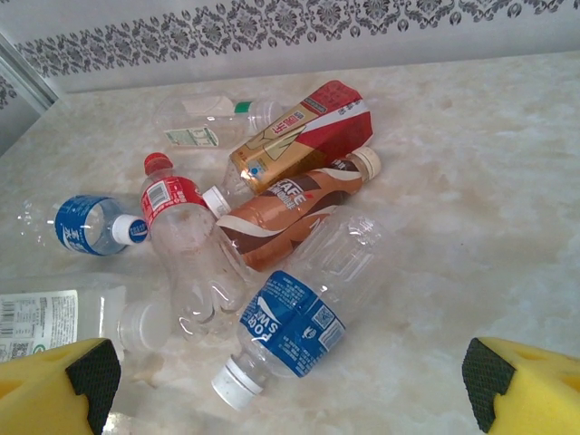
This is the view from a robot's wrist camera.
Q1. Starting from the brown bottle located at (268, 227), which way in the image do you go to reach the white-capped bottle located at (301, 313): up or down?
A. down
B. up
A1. A

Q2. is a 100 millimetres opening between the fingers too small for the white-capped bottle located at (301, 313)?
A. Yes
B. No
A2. B

